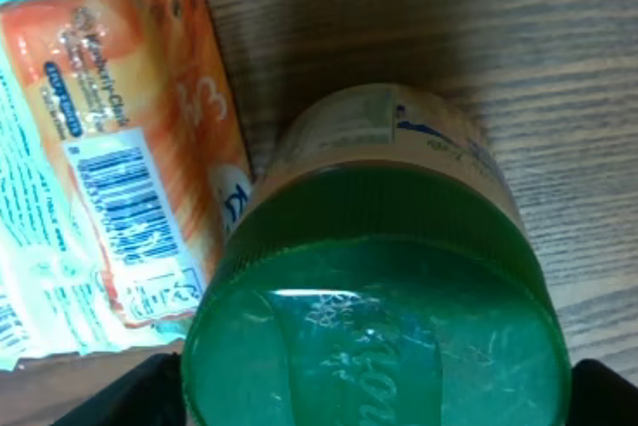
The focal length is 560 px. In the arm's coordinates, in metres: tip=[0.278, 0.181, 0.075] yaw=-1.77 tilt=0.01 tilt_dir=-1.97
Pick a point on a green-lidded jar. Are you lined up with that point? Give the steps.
Green-lidded jar: at (384, 373)
Where the gripper would land: (379, 385)
Offset right in the image: about 0.001 m
Offset up in the image: about 0.007 m
Image right, in the arm's axes = (cos(yaw), sin(yaw)) = (cos(-1.77), sin(-1.77)) = (-0.198, -0.980)
Image up, in the arm's axes = (-sin(yaw), cos(yaw)) = (0.980, -0.198)
Move = offset right * image right + offset up * image up = 0.001 * (-0.198, -0.980) + 0.007 * (0.980, -0.198) = (0.007, -0.002) m
Goal = tip + move = (0.278, 0.181) + (0.007, -0.002) = (0.285, 0.179) m
Length of the move = sqrt(0.007^2 + (-0.002)^2) = 0.007 m
Lined up (within 0.02 m)? 0.007 < 0.02, so yes
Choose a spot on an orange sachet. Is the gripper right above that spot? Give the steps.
Orange sachet: at (116, 167)
Where the gripper would land: (379, 385)
Offset right in the image: about -0.052 m
Offset up in the image: about 0.026 m
Image right, in the arm's axes = (cos(yaw), sin(yaw)) = (cos(-1.77), sin(-1.77)) = (-0.198, -0.980)
Image up, in the arm's axes = (-sin(yaw), cos(yaw)) = (0.980, -0.198)
Move = offset right * image right + offset up * image up = -0.052 * (-0.198, -0.980) + 0.026 * (0.980, -0.198) = (0.036, 0.046) m
Goal = tip + move = (0.278, 0.181) + (0.036, 0.046) = (0.314, 0.227) m
Length of the move = sqrt(0.036^2 + 0.046^2) = 0.058 m
Lined up (within 0.02 m)? 0.058 >= 0.02, so no
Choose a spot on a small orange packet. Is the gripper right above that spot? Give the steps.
Small orange packet: at (128, 130)
Where the gripper would land: (379, 385)
Offset right in the image: about -0.050 m
Offset up in the image: about 0.034 m
Image right, in the arm's axes = (cos(yaw), sin(yaw)) = (cos(-1.77), sin(-1.77)) = (-0.198, -0.980)
Image up, in the arm's axes = (-sin(yaw), cos(yaw)) = (0.980, -0.198)
Move = offset right * image right + offset up * image up = -0.050 * (-0.198, -0.980) + 0.034 * (0.980, -0.198) = (0.043, 0.042) m
Goal = tip + move = (0.278, 0.181) + (0.043, 0.042) = (0.321, 0.223) m
Length of the move = sqrt(0.043^2 + 0.042^2) = 0.060 m
Lined up (within 0.02 m)? 0.060 >= 0.02, so no
